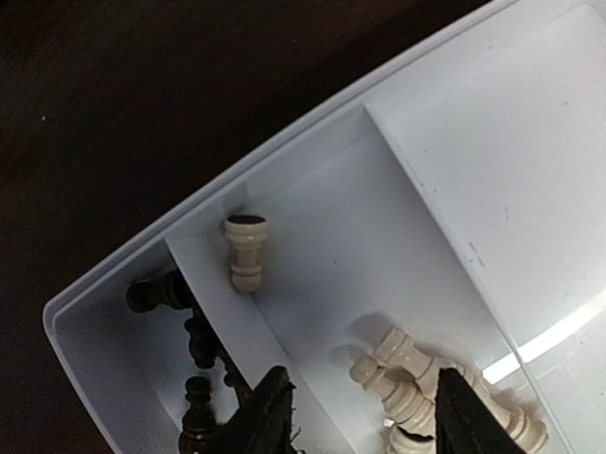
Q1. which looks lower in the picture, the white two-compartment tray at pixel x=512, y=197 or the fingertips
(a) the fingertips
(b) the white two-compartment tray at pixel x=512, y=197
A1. a

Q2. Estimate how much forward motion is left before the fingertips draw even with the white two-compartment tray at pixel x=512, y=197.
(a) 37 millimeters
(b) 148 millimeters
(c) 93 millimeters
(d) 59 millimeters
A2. d

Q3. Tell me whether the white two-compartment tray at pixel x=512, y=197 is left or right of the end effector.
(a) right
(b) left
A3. a

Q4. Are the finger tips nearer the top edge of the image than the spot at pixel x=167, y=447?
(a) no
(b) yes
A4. b

